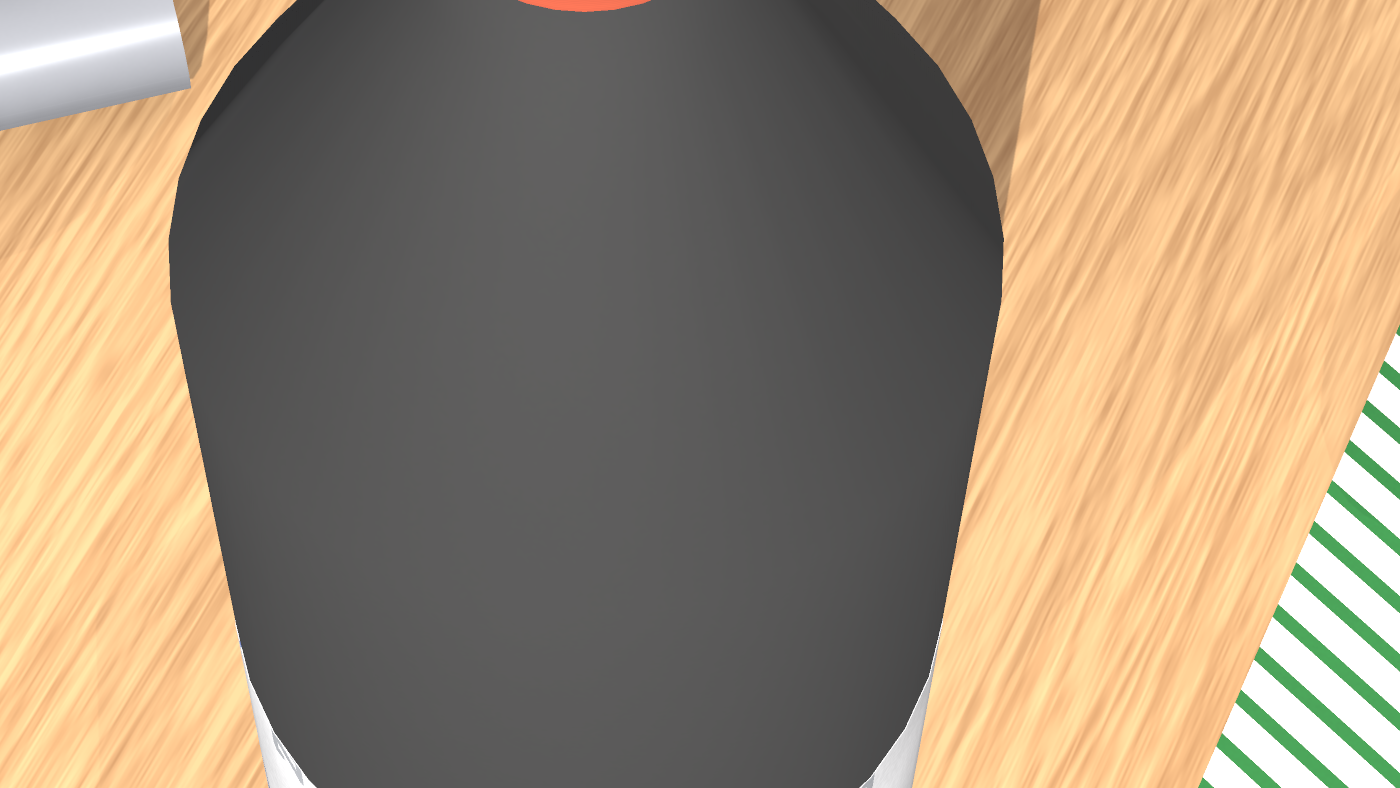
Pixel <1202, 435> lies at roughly 642mm from the camera.
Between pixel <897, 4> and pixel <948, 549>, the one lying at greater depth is pixel <897, 4>.
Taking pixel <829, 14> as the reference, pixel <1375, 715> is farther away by 262mm.
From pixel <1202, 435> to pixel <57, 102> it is 212mm.
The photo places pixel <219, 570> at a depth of 625mm.
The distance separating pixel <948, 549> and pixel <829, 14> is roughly 82mm.
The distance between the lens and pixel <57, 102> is 654mm.
